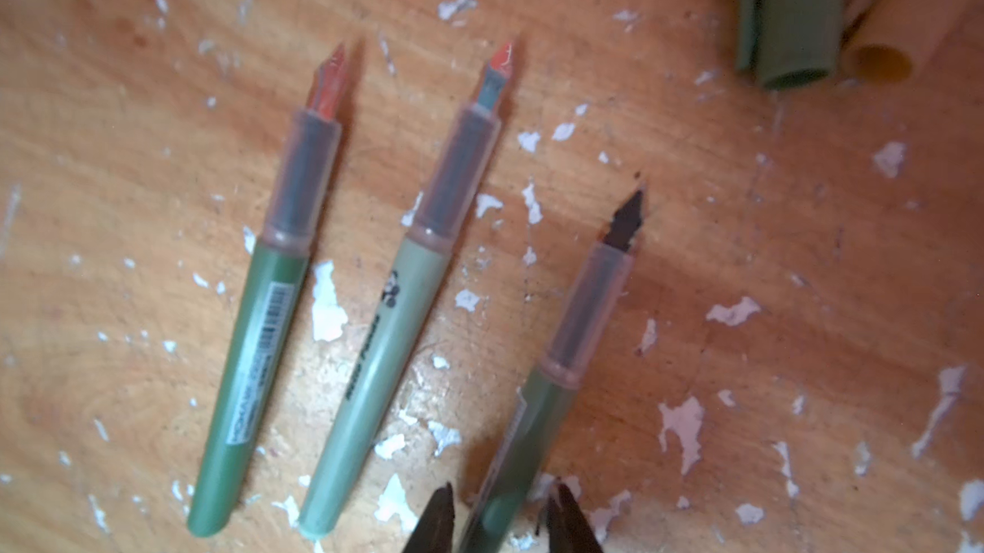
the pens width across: 0.5 inches
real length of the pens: 5.2 inches
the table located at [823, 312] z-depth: 3.5 inches
